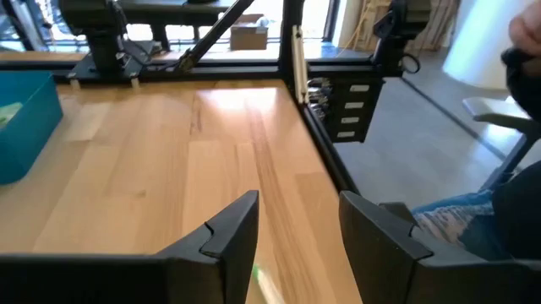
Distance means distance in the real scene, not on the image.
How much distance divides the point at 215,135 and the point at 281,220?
0.188 m

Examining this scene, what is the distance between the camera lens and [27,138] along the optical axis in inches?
13.53

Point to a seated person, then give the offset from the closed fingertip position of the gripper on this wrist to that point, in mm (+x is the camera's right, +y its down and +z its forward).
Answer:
(473,220), offset (423, 123, 474)

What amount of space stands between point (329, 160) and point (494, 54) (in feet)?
9.933

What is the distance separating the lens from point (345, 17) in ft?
10.601

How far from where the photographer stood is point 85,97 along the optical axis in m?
0.497

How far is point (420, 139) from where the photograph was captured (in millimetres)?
1953

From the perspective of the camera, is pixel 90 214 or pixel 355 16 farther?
pixel 355 16

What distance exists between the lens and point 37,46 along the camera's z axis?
180.0 centimetres

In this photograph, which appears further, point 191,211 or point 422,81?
point 422,81

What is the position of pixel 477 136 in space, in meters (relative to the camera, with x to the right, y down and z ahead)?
(1.522, -0.138, 2.018)

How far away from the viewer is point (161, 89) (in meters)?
0.537

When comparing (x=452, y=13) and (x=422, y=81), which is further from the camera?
(x=452, y=13)

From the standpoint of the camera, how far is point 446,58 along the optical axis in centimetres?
308.6

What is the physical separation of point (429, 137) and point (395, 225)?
2.222 meters

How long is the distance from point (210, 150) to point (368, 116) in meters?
0.454

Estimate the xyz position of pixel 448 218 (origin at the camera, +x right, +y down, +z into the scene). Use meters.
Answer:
(0.388, 0.141, 0.600)

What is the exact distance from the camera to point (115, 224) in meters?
0.294
